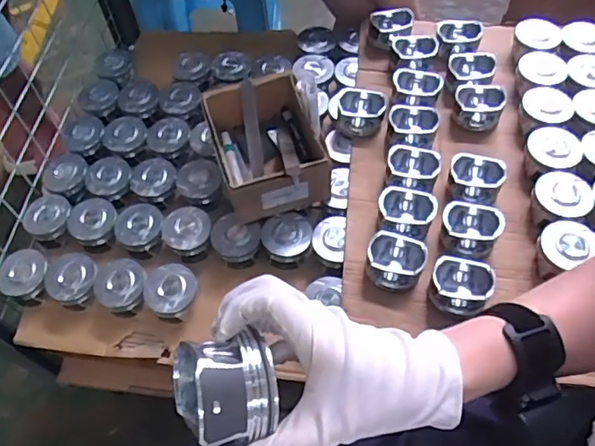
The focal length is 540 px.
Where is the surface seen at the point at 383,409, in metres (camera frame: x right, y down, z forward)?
(0.050, 0.110, 0.317)

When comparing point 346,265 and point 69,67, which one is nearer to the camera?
point 346,265

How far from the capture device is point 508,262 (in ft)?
2.47

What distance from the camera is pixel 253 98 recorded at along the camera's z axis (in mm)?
825

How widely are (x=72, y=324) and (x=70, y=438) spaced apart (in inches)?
15.90

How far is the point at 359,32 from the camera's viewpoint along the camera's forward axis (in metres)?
0.99

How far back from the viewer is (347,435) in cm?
31.7

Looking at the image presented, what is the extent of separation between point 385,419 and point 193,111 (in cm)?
71.5

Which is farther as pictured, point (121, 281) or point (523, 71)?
point (523, 71)

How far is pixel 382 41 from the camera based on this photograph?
940 millimetres

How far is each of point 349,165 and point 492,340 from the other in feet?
1.73

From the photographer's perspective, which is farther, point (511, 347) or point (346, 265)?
point (346, 265)

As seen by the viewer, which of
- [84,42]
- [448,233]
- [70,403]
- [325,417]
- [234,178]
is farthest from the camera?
[84,42]

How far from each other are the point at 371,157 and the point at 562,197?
0.27 metres

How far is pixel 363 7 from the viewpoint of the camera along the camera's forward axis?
3.424ft

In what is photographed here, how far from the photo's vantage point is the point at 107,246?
32.33 inches

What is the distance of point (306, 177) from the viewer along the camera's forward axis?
0.74 meters

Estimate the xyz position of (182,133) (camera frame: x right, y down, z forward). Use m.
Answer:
(-0.192, -0.149, 0.886)

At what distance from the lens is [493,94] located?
0.85 metres

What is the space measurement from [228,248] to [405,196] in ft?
0.87

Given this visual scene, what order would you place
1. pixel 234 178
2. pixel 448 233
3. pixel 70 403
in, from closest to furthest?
1. pixel 448 233
2. pixel 234 178
3. pixel 70 403

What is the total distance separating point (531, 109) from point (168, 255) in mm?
605

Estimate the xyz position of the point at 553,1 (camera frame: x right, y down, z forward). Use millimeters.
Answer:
(550, -476, 1176)
